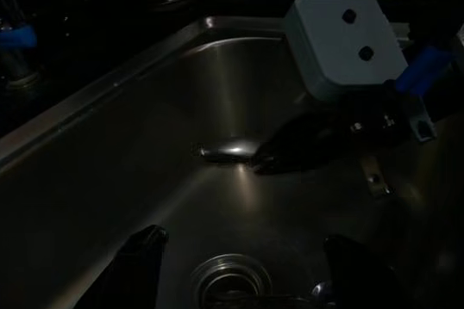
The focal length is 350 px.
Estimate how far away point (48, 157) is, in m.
0.37
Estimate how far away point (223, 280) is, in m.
0.45
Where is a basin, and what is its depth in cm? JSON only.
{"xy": [40, 207], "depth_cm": 37.4}
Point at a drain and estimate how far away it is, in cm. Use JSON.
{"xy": [227, 278], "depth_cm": 44.7}
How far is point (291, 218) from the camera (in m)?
0.49
